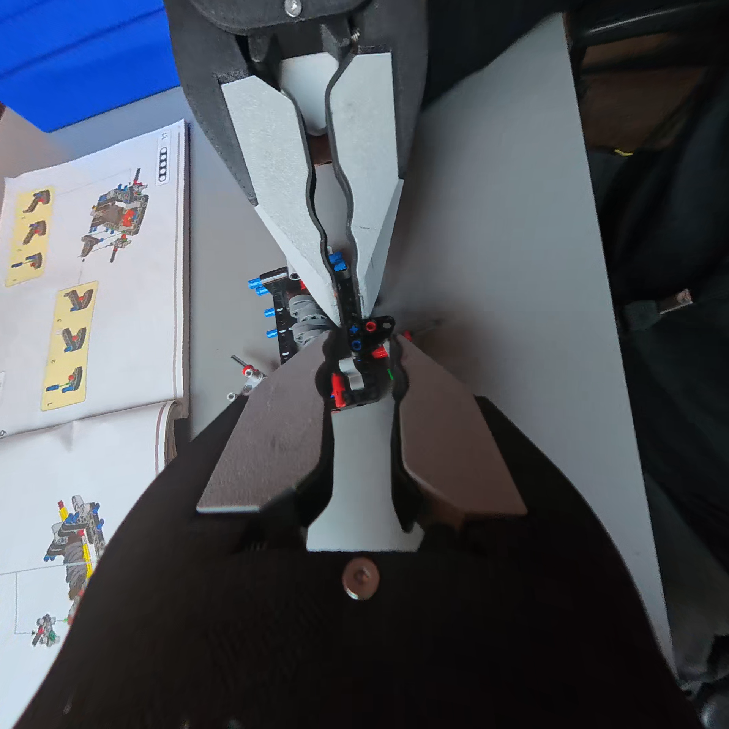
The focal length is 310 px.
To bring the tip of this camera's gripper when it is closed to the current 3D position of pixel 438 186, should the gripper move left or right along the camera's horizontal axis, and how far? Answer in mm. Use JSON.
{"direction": "right", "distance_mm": 51}

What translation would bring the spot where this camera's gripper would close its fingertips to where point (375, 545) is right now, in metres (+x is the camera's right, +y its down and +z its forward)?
(0.006, 0.110, 0.009)

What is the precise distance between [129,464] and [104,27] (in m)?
0.349

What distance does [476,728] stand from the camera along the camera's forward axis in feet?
0.121

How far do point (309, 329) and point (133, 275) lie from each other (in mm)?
175

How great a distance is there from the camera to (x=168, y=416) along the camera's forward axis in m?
0.188

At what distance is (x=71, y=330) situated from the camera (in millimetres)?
237

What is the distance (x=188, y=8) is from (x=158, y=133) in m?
0.234

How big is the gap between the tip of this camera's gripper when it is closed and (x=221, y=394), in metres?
0.113

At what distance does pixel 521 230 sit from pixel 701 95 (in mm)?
155

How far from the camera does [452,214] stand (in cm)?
20.2

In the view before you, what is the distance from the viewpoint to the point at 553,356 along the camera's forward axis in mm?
167

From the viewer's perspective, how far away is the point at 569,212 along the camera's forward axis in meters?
0.186

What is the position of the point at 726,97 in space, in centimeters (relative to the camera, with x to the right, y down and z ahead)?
(20.8, -15.4, 17.6)

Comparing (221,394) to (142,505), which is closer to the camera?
(142,505)

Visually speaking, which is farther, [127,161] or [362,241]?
[127,161]

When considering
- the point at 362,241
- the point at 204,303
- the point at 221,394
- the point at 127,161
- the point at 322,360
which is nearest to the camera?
the point at 322,360

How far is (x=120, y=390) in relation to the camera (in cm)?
21.4

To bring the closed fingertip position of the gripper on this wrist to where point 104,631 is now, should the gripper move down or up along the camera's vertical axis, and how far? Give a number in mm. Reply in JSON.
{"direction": "down", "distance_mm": 56}

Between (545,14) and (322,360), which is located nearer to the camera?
(322,360)

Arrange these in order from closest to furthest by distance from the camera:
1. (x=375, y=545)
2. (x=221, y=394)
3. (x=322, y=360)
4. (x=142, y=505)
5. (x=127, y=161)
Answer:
1. (x=142, y=505)
2. (x=322, y=360)
3. (x=375, y=545)
4. (x=221, y=394)
5. (x=127, y=161)

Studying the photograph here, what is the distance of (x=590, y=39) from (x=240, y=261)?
0.335 meters

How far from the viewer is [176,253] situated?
0.772ft

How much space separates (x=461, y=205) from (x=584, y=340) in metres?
0.113

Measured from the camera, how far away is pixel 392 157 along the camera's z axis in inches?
4.84

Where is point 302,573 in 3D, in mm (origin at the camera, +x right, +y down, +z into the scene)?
(-10, 34, 50)

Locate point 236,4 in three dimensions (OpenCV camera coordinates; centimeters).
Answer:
(-4.3, -12.0, 10.2)
